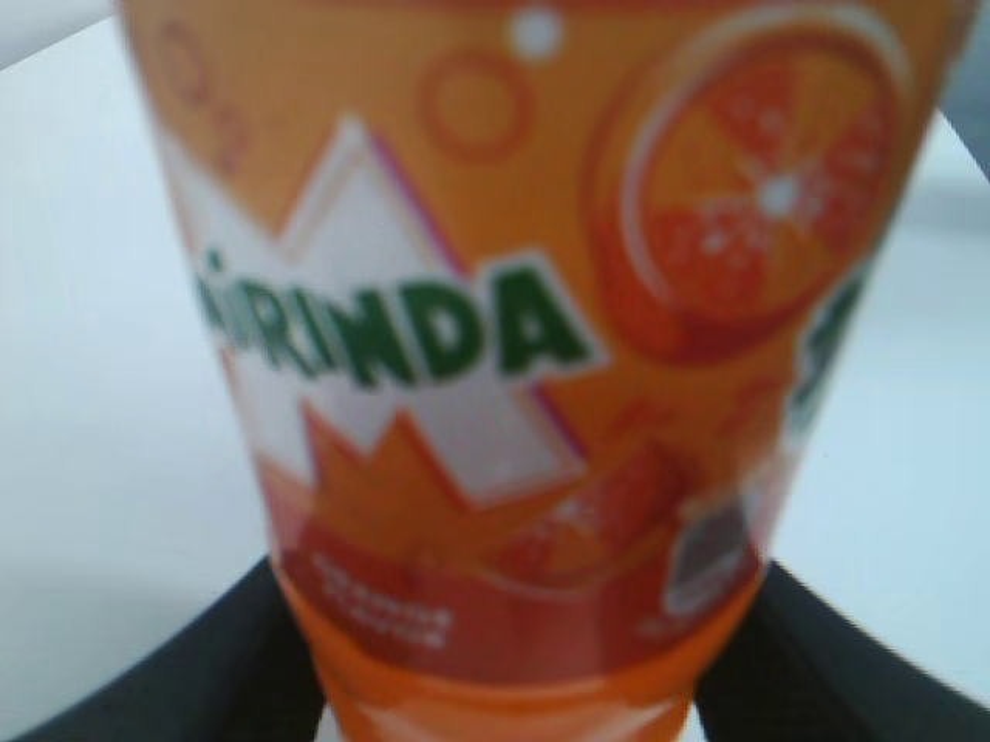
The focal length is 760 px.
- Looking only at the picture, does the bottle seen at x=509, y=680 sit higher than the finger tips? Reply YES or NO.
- NO
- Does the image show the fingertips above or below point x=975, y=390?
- below
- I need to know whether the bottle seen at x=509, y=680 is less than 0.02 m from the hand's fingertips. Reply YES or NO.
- NO
